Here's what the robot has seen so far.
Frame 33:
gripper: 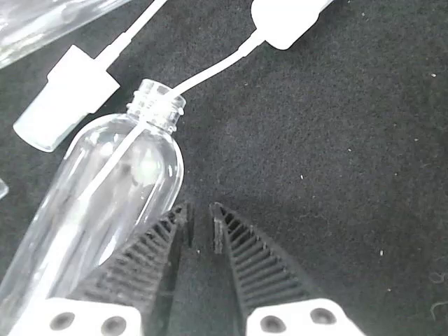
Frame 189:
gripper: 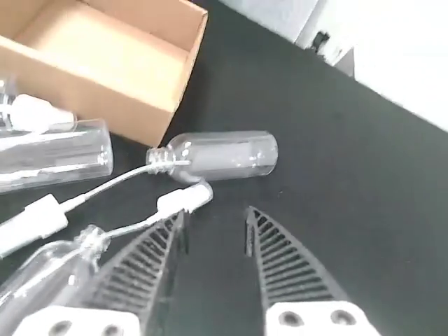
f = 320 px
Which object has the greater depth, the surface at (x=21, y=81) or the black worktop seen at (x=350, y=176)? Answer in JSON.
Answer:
{"result": "black worktop seen at (x=350, y=176)"}
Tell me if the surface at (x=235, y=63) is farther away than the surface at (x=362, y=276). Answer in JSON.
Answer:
{"result": true}
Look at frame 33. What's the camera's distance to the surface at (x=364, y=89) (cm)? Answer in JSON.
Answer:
{"result_cm": 13.4}
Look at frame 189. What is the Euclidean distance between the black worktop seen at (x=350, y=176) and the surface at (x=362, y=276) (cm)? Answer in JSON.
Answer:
{"result_cm": 10.5}
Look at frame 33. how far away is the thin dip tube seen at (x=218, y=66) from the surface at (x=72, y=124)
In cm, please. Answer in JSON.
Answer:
{"result_cm": 6.4}
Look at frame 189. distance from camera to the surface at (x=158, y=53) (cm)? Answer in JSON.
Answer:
{"result_cm": 32.6}
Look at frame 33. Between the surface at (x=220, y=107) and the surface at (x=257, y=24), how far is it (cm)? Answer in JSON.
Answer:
{"result_cm": 3.7}
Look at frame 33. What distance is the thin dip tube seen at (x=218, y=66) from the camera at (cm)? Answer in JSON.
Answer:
{"result_cm": 13.8}
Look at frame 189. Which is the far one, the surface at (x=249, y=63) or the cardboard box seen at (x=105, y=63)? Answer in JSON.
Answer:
{"result": "surface at (x=249, y=63)"}
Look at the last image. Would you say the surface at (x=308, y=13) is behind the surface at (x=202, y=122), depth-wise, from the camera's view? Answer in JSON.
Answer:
{"result": true}
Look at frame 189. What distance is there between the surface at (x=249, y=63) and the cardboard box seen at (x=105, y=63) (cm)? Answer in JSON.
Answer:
{"result_cm": 16.3}
